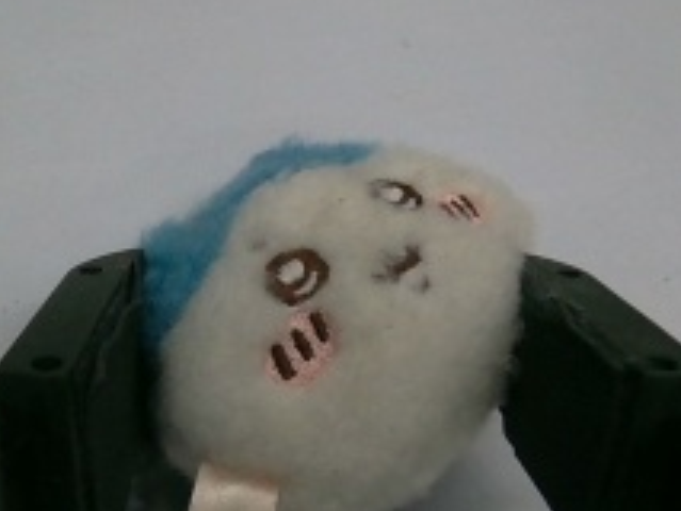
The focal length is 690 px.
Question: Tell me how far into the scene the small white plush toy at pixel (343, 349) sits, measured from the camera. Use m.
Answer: Somewhere near 0.074 m.

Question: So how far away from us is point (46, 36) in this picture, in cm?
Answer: I'd estimate 14.3 cm.

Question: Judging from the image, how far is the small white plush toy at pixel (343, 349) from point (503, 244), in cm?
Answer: Roughly 2.7 cm.

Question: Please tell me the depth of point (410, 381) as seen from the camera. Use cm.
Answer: I'd say 7.4 cm.

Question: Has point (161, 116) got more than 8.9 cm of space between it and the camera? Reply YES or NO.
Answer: YES

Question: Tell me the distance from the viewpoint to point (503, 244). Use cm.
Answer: Around 8.8 cm.

